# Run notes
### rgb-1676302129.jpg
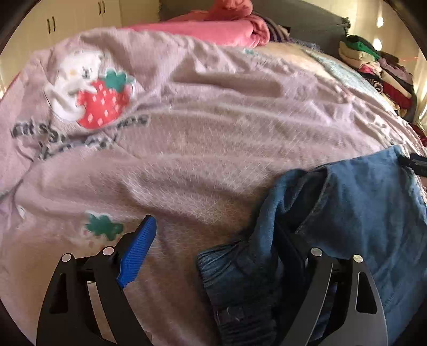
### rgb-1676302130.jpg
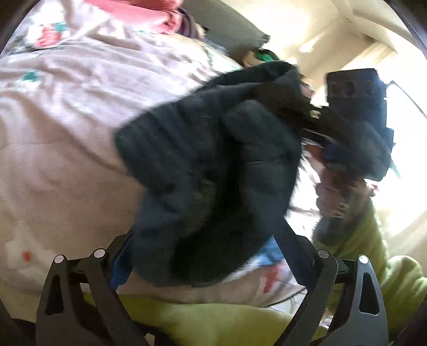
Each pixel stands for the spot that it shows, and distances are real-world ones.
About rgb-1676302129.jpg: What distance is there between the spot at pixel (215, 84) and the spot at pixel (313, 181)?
19.0 centimeters.
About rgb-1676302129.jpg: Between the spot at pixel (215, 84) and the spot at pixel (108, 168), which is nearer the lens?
The spot at pixel (108, 168).
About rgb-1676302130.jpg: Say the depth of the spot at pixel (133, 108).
20.0 centimeters.
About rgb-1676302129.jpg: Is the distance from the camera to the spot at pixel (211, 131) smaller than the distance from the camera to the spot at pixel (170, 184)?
Nope.
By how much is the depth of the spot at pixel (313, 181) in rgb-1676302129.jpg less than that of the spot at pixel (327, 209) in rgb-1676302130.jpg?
5.3 centimeters.
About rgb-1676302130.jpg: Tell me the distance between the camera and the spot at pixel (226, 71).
82.8 centimeters.
